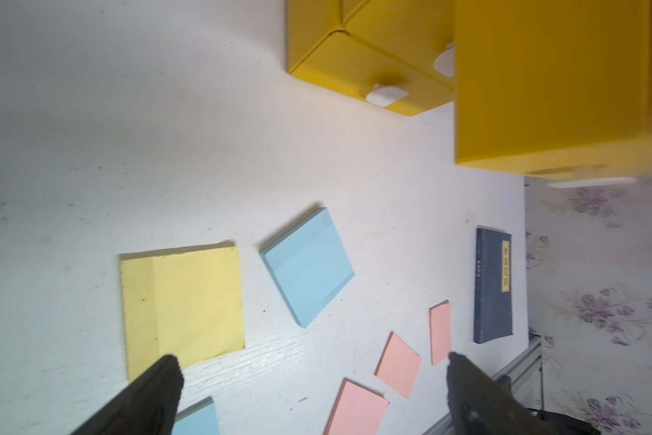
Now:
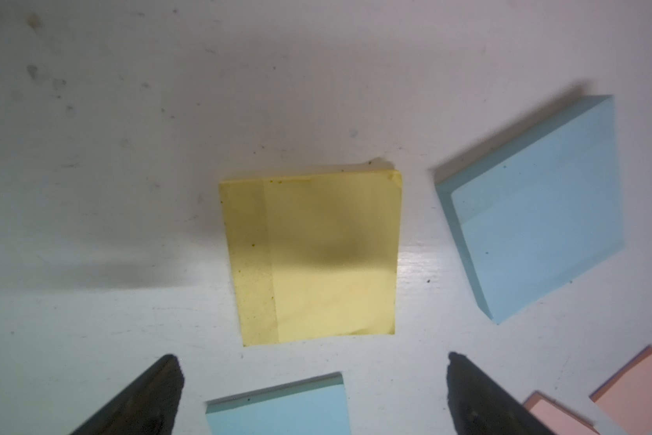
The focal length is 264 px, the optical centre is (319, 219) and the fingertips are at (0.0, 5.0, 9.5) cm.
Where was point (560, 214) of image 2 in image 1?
[321, 261]
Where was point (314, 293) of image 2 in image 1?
[188, 330]
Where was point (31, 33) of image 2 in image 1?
out of view
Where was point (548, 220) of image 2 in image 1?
[317, 265]
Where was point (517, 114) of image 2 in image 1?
[292, 216]
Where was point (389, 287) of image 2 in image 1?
[238, 317]
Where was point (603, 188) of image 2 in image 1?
[337, 247]
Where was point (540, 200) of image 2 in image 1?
[310, 255]
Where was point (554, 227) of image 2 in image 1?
[320, 268]
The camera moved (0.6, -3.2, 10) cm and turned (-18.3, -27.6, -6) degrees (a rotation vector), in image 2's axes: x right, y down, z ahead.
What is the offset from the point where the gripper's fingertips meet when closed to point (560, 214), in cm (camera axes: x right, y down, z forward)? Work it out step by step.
In image 1: (321, 261)
Lens distortion: small
Corrected for the turn = (321, 261) rotated by (18.3, 27.6, 6) degrees = (460, 182)
Parallax in x = 460 - 560 = -100 px
Pixels from centre = 460 - 319 = 141 px
Depth = (focal length × move right - pixels from centre × move ahead) / parallax = (264 × 0.6 - 141 × 10) / (-100) = (158.4 - 1410) / (-100) = -1251.6 / (-100) = 12.5 cm
Right of the camera = (x - centre x) × depth / focal length = (560 - 319) × 12.5 / 264 = 11.4 cm
Down from the camera = (y - centre y) × depth / focal length = (214 - 219) × 12.5 / 264 = -0.2 cm
Offset = (right, down, depth) - fingertips = (11.4, -0.2, 12.5) - (0.0, 5.0, 9.5) = (11.4, -5.2, 3.0) cm
Between the fingers? no
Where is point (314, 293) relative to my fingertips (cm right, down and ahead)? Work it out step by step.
In image 1: (188, 330)
Lens distortion: small, but non-square pixels can throw off triangulation
Depth ≈ 12.9 cm
Right of the camera ≈ -0.3 cm
Down from the camera ≈ 3.4 cm
Offset = (right, down, depth) - fingertips = (-0.3, 3.4, 12.9) - (0.0, 5.0, 9.5) = (-0.3, -1.6, 3.4) cm
Between the fingers? no
